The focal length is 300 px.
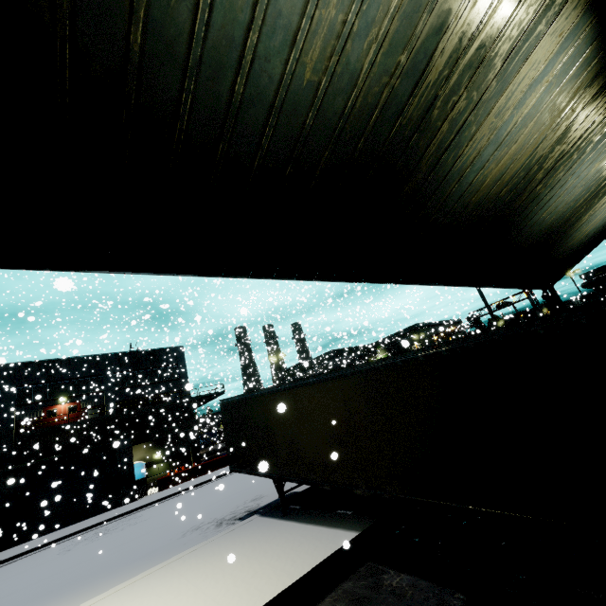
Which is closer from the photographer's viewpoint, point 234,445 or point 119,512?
point 234,445

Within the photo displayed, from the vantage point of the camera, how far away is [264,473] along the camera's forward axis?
10289 mm

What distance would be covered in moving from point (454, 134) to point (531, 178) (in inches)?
148

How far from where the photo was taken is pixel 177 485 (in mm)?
26375

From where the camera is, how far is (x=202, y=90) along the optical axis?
302cm

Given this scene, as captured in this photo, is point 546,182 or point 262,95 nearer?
point 262,95

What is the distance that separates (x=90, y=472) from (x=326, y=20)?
31.4 metres

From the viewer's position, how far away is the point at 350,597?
228 inches

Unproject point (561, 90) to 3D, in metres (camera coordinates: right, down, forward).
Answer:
(4.81, -3.96, 5.64)

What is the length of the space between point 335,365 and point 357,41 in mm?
76398

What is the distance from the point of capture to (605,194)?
35.0 feet

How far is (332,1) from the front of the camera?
119 inches

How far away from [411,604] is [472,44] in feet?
28.9

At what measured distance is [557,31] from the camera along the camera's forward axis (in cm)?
465

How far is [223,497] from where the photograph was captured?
16.9 m

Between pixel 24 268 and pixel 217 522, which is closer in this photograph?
pixel 24 268

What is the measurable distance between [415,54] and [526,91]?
288 cm

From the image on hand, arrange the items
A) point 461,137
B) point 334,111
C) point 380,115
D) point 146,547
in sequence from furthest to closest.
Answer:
point 146,547, point 461,137, point 380,115, point 334,111

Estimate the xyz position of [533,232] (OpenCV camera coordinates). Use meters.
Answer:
(7.50, -2.30, 9.86)

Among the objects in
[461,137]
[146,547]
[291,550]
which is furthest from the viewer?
[146,547]

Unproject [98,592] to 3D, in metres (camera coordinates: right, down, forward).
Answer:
(-6.06, 8.55, 8.95)

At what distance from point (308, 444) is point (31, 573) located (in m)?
15.1

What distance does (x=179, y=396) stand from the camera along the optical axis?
112ft
